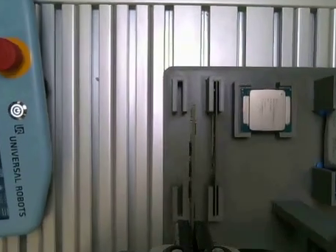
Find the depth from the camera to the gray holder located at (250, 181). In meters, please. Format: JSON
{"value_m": 0.309}
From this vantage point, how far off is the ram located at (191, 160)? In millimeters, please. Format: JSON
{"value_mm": 309}
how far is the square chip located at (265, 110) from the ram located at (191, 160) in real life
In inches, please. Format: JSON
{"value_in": 3.6}
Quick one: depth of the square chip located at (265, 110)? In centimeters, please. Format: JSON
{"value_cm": 29.7}
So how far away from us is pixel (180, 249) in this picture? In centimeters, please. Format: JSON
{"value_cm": 11.1}
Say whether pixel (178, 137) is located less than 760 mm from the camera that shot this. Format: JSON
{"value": true}
